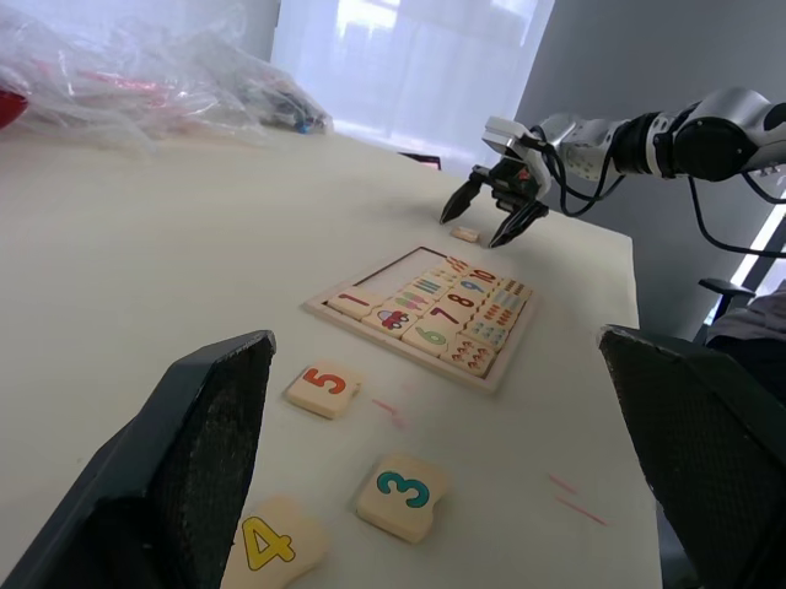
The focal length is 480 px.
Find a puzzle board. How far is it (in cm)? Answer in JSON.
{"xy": [451, 315], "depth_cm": 33.8}
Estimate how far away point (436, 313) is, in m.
0.336
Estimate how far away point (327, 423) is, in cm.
21.4
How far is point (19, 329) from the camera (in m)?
0.215
